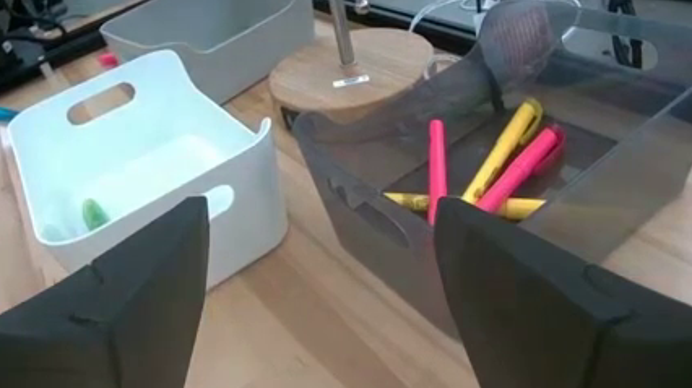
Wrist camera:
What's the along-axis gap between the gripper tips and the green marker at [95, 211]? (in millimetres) about 255 mm
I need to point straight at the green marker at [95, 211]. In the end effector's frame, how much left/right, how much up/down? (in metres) left 0.149 m and down 0.143 m
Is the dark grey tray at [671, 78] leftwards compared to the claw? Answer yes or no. no
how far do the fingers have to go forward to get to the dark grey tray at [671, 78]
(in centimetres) about 18.3 cm
